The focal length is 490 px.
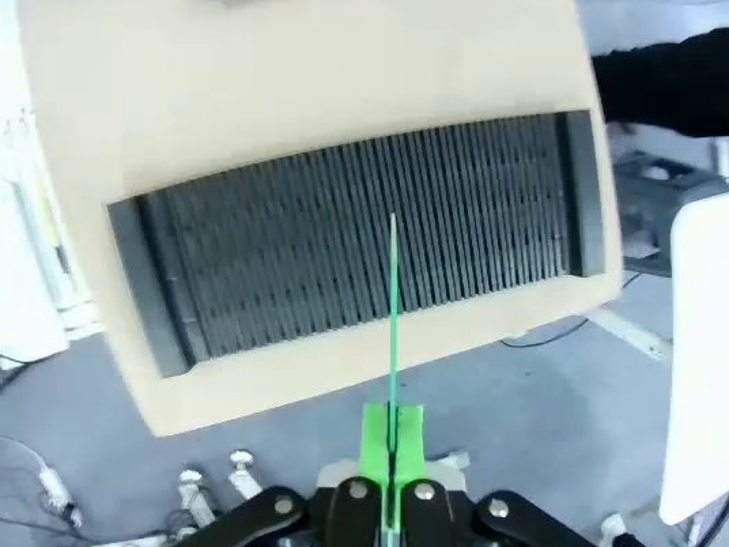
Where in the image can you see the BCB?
[393,304]

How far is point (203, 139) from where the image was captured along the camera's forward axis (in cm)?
44.7

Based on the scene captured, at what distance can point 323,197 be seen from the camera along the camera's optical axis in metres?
0.455

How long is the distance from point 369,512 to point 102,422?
169.2cm

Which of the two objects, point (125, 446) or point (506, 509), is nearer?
point (506, 509)

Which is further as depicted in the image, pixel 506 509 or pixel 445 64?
pixel 445 64

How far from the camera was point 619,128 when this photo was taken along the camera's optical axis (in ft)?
4.688

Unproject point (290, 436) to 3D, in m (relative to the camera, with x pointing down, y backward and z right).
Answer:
(0.539, -1.545, -0.251)

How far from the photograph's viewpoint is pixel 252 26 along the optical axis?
1.393 ft

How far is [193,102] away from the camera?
0.436 meters

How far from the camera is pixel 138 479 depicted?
1.512m

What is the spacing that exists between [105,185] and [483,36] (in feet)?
1.365

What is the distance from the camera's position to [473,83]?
46.7cm

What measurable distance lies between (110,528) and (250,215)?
1.762 m

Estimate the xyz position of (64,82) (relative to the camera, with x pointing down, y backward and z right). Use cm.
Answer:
(-20.1, -40.8, -31.0)

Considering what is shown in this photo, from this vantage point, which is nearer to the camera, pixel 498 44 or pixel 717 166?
pixel 498 44

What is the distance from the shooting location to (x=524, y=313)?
1.755 feet

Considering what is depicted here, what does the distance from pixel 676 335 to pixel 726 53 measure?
0.575 m
